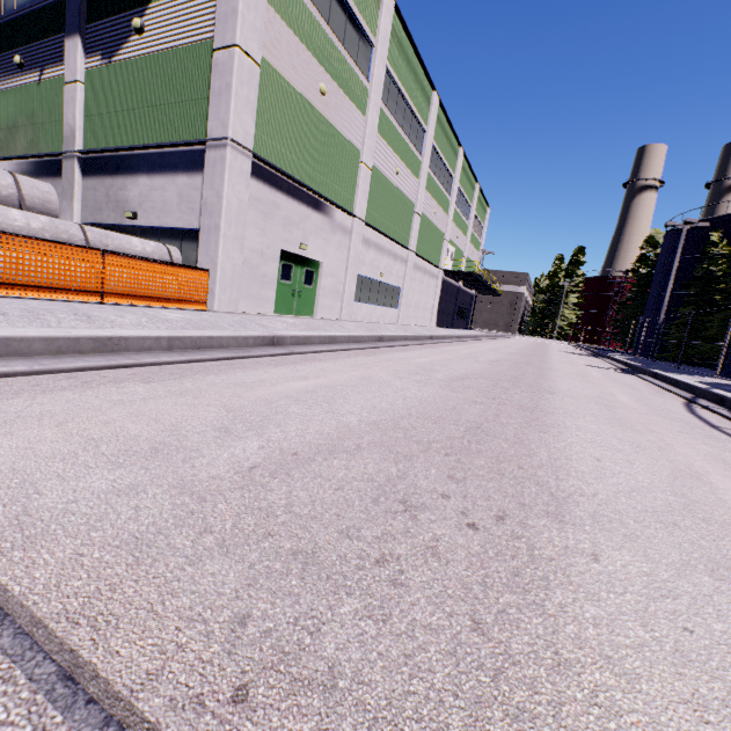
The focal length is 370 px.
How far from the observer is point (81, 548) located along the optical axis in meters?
1.26

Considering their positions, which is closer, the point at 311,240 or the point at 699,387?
the point at 699,387

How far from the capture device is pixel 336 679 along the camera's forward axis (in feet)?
3.10

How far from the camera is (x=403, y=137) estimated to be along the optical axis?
21.4 meters

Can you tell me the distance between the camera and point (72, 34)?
543 inches

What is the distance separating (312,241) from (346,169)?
4153 millimetres

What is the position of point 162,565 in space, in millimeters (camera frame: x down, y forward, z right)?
(665, 1233, -673)

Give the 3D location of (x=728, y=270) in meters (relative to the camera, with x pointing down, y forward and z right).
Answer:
(-7.13, 27.72, 27.17)

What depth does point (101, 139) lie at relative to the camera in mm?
13842

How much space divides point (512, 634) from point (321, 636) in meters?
0.60

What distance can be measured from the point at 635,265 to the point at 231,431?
55.4 meters

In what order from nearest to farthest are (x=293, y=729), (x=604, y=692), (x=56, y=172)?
(x=293, y=729) → (x=604, y=692) → (x=56, y=172)

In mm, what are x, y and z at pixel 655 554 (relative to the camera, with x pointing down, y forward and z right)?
(882, 1734, 1355)

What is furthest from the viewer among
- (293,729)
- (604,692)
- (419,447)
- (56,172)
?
(56,172)

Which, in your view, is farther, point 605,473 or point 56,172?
point 56,172

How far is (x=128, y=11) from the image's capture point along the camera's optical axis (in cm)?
1268

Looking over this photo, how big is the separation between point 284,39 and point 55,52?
33.2 ft

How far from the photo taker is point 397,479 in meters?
2.13

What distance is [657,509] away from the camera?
2.23 m

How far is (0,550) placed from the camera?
1.20 meters

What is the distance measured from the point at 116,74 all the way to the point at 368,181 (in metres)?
10.5

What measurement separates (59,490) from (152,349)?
3131 millimetres

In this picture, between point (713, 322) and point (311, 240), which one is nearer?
point (311, 240)
